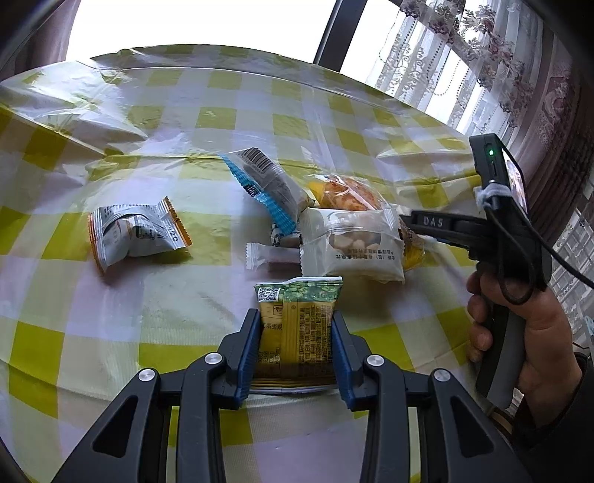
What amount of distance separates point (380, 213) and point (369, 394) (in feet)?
0.41

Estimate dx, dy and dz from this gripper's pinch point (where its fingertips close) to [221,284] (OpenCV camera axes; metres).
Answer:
(-0.044, -0.017, 0.008)

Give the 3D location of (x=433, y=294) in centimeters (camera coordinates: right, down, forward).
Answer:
(13.6, 3.6, 19.0)

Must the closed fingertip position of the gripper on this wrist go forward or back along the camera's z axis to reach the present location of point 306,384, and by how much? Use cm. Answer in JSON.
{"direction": "back", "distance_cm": 3.0}

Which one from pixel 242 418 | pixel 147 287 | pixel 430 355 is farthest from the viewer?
pixel 430 355

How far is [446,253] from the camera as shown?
25.2cm

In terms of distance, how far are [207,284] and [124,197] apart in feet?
0.41

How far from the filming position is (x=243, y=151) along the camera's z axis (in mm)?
156

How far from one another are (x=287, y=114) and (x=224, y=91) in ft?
0.37

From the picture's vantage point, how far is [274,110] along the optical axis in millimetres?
307

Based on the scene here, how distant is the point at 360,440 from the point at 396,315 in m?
0.10

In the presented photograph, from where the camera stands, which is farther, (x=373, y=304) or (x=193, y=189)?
(x=193, y=189)

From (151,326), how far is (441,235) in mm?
203

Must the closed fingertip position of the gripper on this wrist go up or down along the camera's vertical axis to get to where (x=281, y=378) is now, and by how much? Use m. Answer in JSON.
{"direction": "down", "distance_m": 0.025}

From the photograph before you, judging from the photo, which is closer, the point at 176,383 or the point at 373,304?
the point at 176,383

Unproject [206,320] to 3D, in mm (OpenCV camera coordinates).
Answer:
(-49, 36, 119)

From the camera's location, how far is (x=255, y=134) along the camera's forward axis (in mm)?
277

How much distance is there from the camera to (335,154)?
1.015ft

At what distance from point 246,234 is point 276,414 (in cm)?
12.6

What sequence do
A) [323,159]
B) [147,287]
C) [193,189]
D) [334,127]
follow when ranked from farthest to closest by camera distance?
[334,127] → [323,159] → [193,189] → [147,287]

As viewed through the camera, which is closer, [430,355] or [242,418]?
[242,418]

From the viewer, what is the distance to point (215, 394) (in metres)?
0.06

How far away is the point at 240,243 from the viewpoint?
16.6 cm

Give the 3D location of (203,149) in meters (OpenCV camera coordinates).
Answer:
(-0.106, -0.127, 0.238)

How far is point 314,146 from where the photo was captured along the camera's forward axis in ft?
0.99

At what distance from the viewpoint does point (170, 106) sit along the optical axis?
249 millimetres

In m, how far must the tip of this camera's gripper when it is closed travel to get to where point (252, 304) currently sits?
0.03
